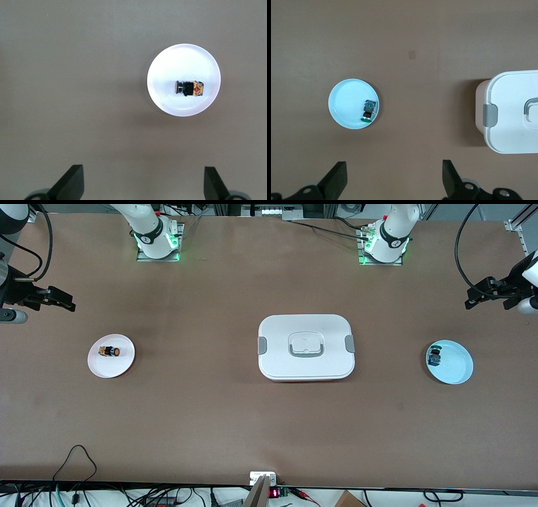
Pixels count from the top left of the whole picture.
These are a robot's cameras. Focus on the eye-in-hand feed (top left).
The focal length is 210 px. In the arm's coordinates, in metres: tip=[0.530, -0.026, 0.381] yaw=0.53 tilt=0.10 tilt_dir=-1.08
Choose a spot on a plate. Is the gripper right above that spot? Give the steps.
Plate: at (166, 88)
Spot straight below the gripper: (154, 88)
Gap right in the image ≈ 0.031 m
Gap up in the image ≈ 0.002 m
Image right, in the arm's axes = (cos(yaw), sin(yaw)) = (cos(0.53), sin(0.53)) = (0.863, 0.506)
Image up, in the arm's axes = (-sin(yaw), cos(yaw)) = (-0.506, 0.863)
Move = gap right * image right + gap up * image up = 0.031 * (0.863, 0.506) + 0.002 * (-0.506, 0.863) = (0.026, 0.017) m
Goal = tip + move = (0.530, -0.026) + (0.026, 0.017) = (0.556, -0.009) m
Distance to move = sqrt(0.026^2 + 0.017^2) = 0.031 m
Lined up (within 0.02 m)? 0.031 >= 0.02, so no
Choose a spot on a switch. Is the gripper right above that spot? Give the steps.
Switch: at (190, 88)
Spot straight below the gripper: (154, 88)
Gap right in the image ≈ 0.089 m
Gap up in the image ≈ 0.006 m
Image right, in the arm's axes = (cos(yaw), sin(yaw)) = (cos(0.53), sin(0.53)) = (0.863, 0.506)
Image up, in the arm's axes = (-sin(yaw), cos(yaw)) = (-0.506, 0.863)
Move = gap right * image right + gap up * image up = 0.089 * (0.863, 0.506) + 0.006 * (-0.506, 0.863) = (0.074, 0.050) m
Goal = tip + move = (0.530, -0.026) + (0.074, 0.050) = (0.604, 0.024) m
Distance to move = sqrt(0.074^2 + 0.050^2) = 0.089 m
Lined up (within 0.02 m)? 0.089 >= 0.02, so no
